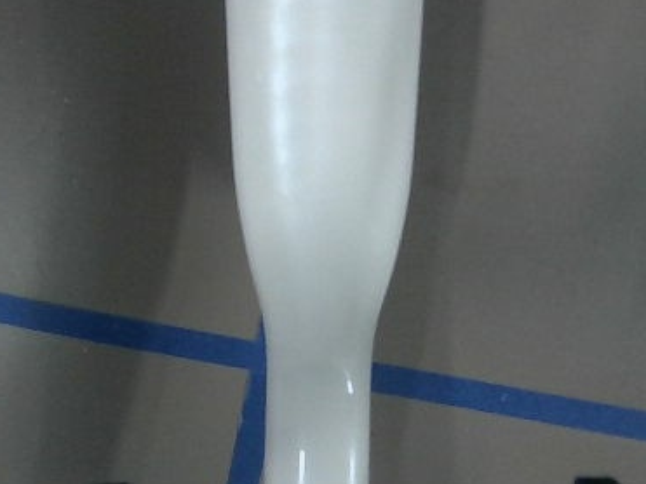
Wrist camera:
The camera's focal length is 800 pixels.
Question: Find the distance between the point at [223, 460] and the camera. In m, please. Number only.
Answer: 0.247

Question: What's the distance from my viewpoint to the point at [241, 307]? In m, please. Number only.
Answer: 0.229

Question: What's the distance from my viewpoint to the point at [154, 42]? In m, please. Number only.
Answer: 0.203

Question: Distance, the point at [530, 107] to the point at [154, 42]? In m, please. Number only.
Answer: 0.099

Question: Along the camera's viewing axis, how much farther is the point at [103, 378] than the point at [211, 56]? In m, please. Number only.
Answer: 0.033

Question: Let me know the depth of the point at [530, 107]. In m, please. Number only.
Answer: 0.211

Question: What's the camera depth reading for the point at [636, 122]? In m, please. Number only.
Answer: 0.213

